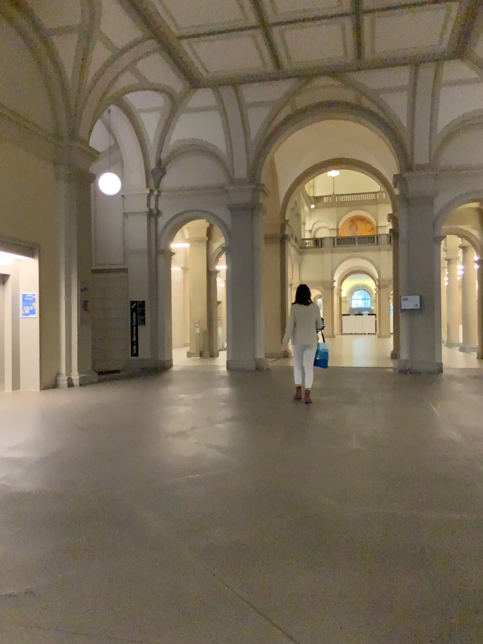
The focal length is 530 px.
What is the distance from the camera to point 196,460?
443 centimetres

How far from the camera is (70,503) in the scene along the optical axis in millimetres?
3457

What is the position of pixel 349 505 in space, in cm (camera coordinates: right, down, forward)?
(67, 116, 334)

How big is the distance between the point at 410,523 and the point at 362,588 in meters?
0.84

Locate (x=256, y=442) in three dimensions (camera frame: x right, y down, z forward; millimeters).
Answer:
(131, 1142, 4973)

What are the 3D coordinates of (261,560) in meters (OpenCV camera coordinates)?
(0.09, 1.17, 2.60)

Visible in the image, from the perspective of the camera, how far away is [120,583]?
2.39m

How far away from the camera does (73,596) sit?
230 cm

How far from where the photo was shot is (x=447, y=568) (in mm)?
2514

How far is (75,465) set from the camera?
432cm

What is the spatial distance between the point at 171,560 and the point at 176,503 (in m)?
0.82

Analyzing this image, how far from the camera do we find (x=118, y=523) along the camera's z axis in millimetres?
3102

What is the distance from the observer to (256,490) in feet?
12.0

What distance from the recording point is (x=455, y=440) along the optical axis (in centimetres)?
493
